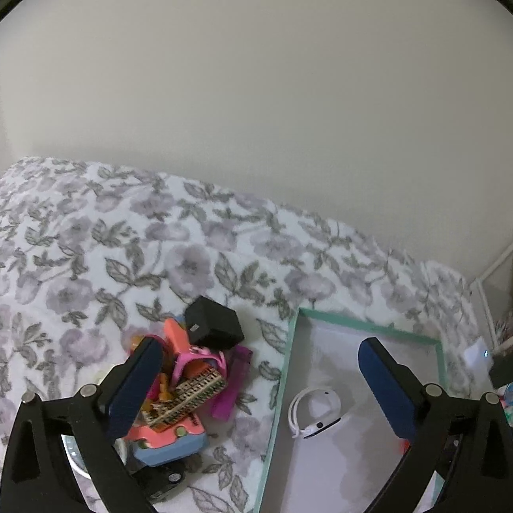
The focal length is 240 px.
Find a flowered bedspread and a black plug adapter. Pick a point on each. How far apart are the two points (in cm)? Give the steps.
Flowered bedspread: at (82, 244), depth ≈ 28.6 cm
Black plug adapter: at (214, 323), depth ≈ 21.5 cm
Offset across the image ≈ 23.4 cm
Depth offset = 28.6 - 21.5 = 7.1 cm
Distance = sqrt(offset across the image^2 + depth offset^2) = sqrt(23.4^2 + 7.1^2) = 24.5 cm
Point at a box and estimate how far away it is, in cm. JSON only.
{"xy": [374, 329], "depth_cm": 27.2}
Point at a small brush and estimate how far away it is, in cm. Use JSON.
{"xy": [195, 394], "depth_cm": 17.9}
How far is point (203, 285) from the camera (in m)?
0.291
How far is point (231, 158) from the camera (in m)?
0.398
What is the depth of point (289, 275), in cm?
32.0
